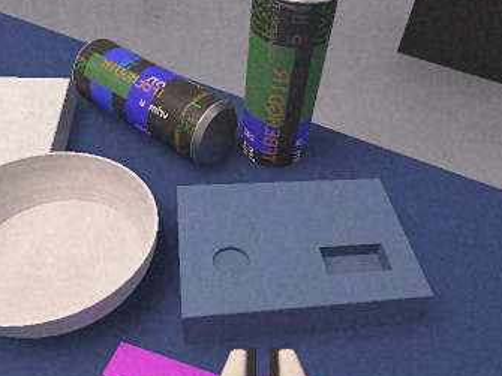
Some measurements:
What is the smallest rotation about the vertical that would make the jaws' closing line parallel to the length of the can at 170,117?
~36 degrees.

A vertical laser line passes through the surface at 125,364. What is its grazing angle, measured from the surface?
~90 degrees.

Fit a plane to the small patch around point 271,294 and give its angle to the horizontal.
~0 degrees.

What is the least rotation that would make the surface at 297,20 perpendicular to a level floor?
~0 degrees.

